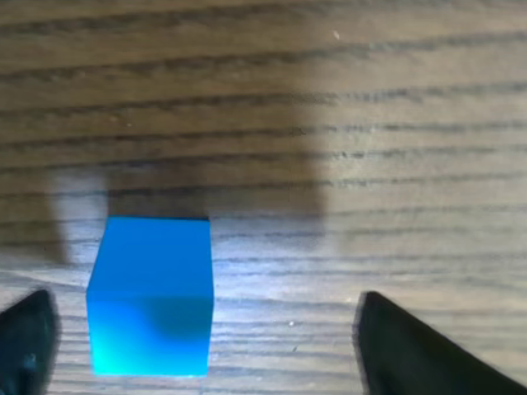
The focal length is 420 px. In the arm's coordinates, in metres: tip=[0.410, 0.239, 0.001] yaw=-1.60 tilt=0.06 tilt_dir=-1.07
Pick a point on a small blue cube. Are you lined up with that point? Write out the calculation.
Small blue cube: at (149, 294)
Spot straight below the gripper: (206, 306)
Error right in the image ≈ -0.012 m
Error up in the image ≈ 0.012 m
Image right, in the arm's axes = (cos(yaw), sin(yaw)) = (cos(-1.60), sin(-1.60)) = (-0.029, -1.000)
Image up, in the arm's axes = (-sin(yaw), cos(yaw)) = (1.000, -0.029)
Move = error right × image right + error up × image up = -0.012 × (-0.029, -1.000) + 0.012 × (1.000, -0.029) = (0.012, 0.012) m
Goal = tip + move = (0.410, 0.239) + (0.012, 0.012) = (0.422, 0.251) m
Length of the move = √(0.012² + 0.012²) = 0.017 m
Lined up (within 0.02 m)? 0.017 < 0.02, so yes
